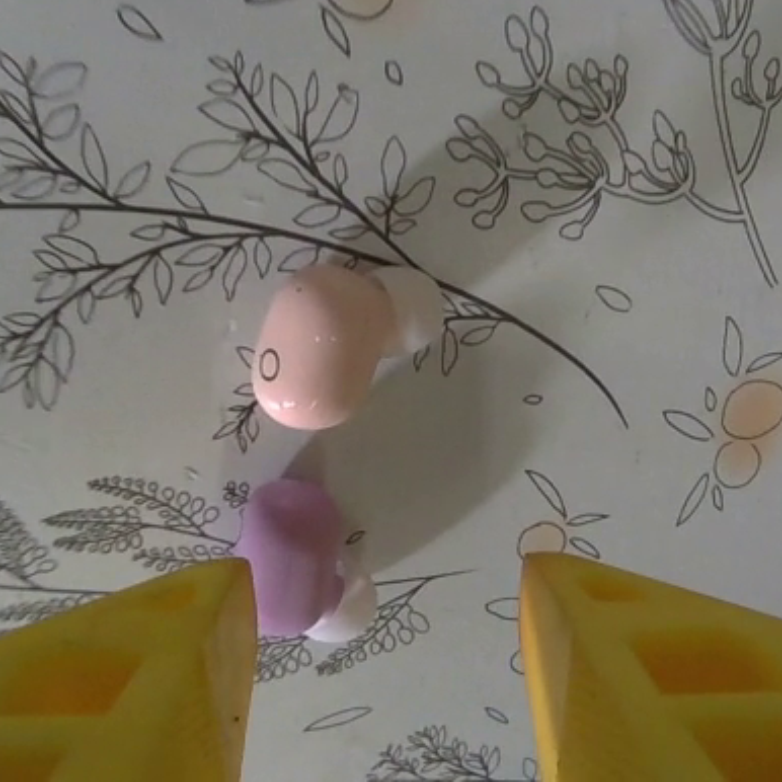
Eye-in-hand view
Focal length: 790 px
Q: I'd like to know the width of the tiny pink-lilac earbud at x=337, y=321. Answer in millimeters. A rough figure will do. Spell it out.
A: Fifteen millimetres
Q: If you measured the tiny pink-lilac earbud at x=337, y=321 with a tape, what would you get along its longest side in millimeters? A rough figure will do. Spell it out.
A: Twenty-five millimetres
